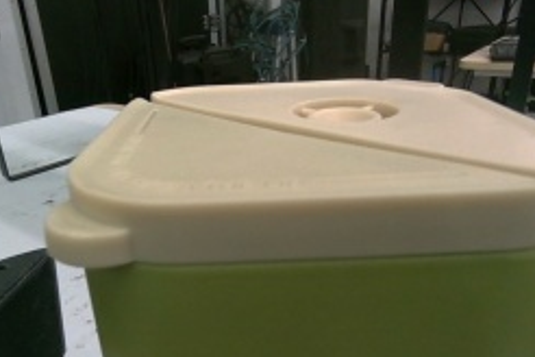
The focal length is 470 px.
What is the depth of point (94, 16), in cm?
193.4
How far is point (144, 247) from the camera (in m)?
0.044
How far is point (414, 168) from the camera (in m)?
0.048
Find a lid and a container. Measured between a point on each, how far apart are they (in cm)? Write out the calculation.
Lid: pixel (203, 188), depth ≈ 4.6 cm
Container: pixel (318, 229), depth ≈ 4.3 cm
Difference in the image plane ≈ 1.1 cm
Depth difference = 4.6 - 4.3 = 0.3 cm
Distance = √(difference in the image plane² + depth difference²) = √(1.1² + 0.3²) = 1.1 cm
